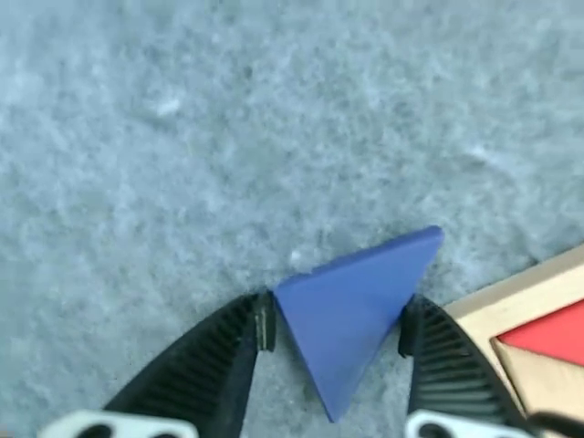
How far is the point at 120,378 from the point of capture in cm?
14.6

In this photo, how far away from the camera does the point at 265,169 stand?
124 mm

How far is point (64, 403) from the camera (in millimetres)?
150

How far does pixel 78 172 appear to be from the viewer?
0.13 metres

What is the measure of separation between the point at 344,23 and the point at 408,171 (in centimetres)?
4.5

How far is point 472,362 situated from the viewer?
0.298 ft

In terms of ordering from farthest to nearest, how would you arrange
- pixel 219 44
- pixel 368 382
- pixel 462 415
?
pixel 368 382
pixel 219 44
pixel 462 415

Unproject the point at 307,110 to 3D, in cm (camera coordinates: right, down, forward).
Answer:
(0.1, -3.1, 11.9)

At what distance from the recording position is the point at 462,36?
0.11 m

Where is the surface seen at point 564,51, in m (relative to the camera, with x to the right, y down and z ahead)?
(0.071, -0.046, 0.111)

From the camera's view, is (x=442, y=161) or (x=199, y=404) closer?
(x=199, y=404)

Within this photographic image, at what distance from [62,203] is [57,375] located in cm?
6.4

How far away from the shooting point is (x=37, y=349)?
0.474ft

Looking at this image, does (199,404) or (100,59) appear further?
(100,59)

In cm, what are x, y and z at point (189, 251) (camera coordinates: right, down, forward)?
(-3.7, 1.0, 13.2)

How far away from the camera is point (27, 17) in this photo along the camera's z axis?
0.11m

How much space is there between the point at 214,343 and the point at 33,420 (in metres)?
0.11

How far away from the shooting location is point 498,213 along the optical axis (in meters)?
0.12

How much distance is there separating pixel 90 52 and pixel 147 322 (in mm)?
86

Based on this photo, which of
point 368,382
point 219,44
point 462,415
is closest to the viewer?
point 462,415

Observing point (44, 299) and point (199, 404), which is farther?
point (44, 299)

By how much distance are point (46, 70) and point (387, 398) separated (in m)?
0.15

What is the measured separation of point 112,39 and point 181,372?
0.300 ft
